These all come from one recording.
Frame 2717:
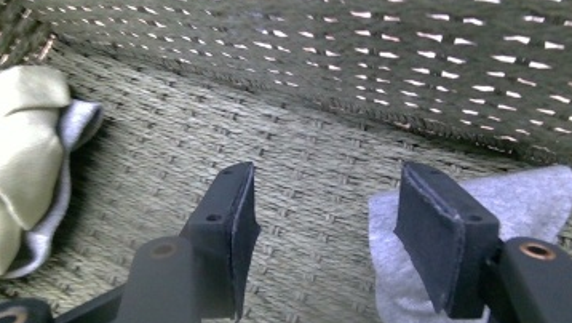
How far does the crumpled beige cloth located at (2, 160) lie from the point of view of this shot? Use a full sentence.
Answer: The estimated depth of the crumpled beige cloth located at (2, 160) from the camera is 15.8 centimetres.
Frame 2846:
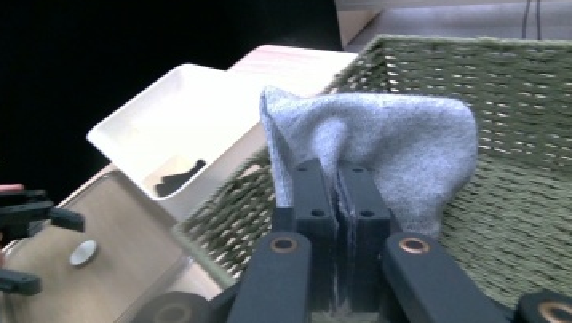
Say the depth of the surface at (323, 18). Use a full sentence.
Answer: In camera coordinates, the surface at (323, 18) has a depth of 138.8 centimetres.
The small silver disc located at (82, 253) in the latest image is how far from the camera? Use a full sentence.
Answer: The camera is separated from the small silver disc located at (82, 253) in the latest image by 44.6 centimetres.
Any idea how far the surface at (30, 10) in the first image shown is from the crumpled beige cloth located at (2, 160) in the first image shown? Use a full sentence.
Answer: The real-world distance between the surface at (30, 10) in the first image shown and the crumpled beige cloth located at (2, 160) in the first image shown is approximately 13.8 centimetres.
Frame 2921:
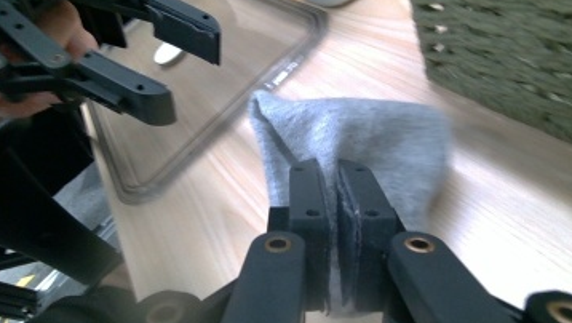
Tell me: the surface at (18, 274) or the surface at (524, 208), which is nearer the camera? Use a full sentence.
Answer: In the depth comparison of the surface at (18, 274) and the surface at (524, 208), the closer one is the surface at (524, 208).
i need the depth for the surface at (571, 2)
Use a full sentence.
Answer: The camera sees the surface at (571, 2) at a depth of 9.8 centimetres.
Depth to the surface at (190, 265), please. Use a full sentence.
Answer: Seen from the camera, the surface at (190, 265) lies at a depth of 19.4 centimetres.
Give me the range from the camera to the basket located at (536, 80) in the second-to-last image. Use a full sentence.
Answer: The basket located at (536, 80) in the second-to-last image sits 25.6 centimetres from the camera.
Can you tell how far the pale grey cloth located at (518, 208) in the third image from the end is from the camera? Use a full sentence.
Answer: The pale grey cloth located at (518, 208) in the third image from the end is at a depth of 14.2 centimetres.
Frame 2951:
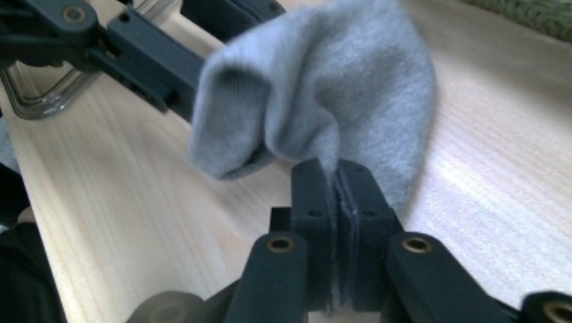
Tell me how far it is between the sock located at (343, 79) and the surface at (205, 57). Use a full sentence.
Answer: The Euclidean distance from the sock located at (343, 79) to the surface at (205, 57) measures 10.2 centimetres.
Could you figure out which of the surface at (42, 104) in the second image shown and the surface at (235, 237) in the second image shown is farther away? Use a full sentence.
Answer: From the camera's viewpoint, the farther of the surface at (42, 104) in the second image shown and the surface at (235, 237) in the second image shown is the surface at (42, 104) in the second image shown.
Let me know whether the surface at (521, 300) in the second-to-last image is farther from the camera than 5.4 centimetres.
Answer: Yes.
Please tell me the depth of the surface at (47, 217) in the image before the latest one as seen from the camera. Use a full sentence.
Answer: The image puts the surface at (47, 217) in the image before the latest one at a depth of 41.8 centimetres.
